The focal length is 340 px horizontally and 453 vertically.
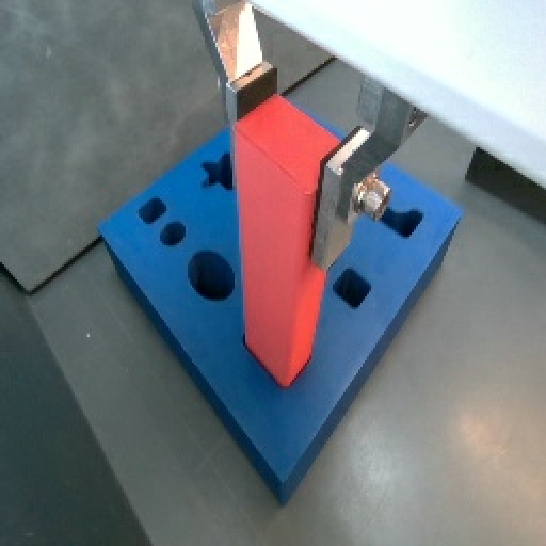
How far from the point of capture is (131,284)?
295 mm

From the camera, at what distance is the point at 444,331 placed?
0.941 feet

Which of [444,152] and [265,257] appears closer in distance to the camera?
[265,257]

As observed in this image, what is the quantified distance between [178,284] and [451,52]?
224 millimetres

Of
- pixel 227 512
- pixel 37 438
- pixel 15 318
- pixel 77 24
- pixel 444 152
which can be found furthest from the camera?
pixel 444 152

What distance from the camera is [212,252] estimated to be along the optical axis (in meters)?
0.28

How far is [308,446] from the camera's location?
19.7 cm

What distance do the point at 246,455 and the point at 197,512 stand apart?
1.71 inches

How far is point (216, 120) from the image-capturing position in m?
0.43

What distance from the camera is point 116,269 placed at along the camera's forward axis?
33.1 cm

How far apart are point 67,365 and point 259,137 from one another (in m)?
0.26

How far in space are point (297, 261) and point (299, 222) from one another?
0.055ft

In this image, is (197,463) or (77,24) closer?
(197,463)

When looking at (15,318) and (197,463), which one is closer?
(197,463)

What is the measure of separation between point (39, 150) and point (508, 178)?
1.587ft

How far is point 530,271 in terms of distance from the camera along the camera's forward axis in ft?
1.03

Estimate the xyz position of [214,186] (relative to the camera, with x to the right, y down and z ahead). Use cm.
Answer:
(-4.9, -6.2, 31.3)

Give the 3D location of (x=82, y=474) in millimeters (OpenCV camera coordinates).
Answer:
(-119, 96, 213)

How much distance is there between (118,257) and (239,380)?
0.449ft

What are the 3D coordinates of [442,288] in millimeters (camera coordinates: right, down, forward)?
(163, 9, 308)

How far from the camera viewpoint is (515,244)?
0.33 m

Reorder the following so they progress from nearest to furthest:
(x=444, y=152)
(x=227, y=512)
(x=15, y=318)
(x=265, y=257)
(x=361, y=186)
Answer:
(x=361, y=186), (x=265, y=257), (x=227, y=512), (x=15, y=318), (x=444, y=152)

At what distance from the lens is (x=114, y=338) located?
11.82 inches
